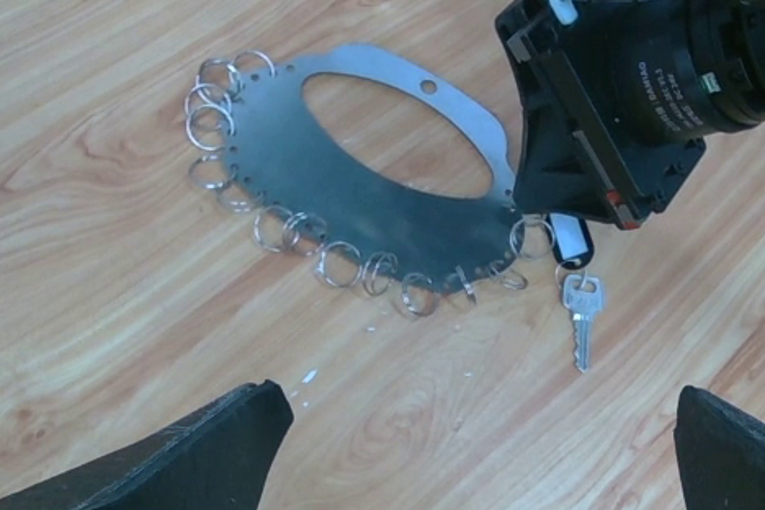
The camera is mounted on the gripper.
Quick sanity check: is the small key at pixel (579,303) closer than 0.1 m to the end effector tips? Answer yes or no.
no
